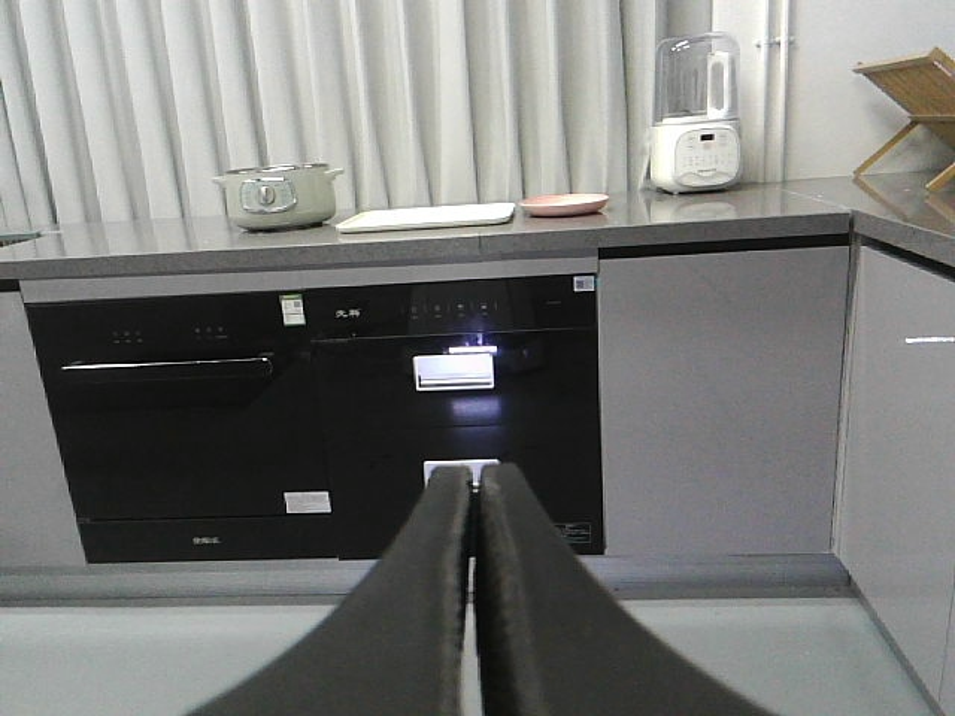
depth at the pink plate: 1.68 m
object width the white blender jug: 0.22 m
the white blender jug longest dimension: 0.36 m
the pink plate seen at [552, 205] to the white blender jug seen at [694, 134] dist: 0.39 m
